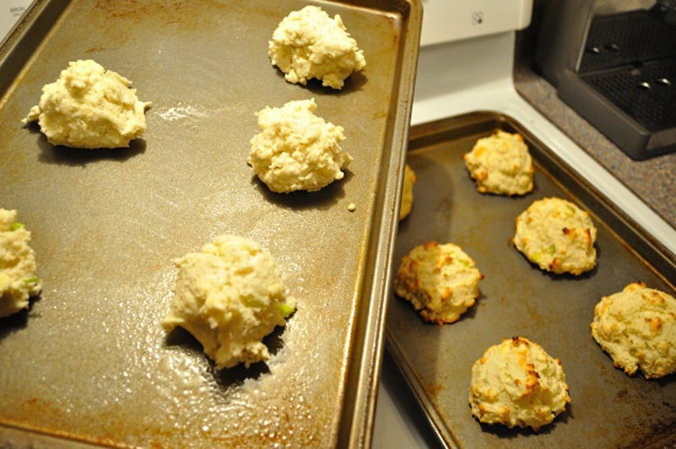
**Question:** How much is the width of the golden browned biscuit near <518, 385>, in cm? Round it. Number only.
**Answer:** 7

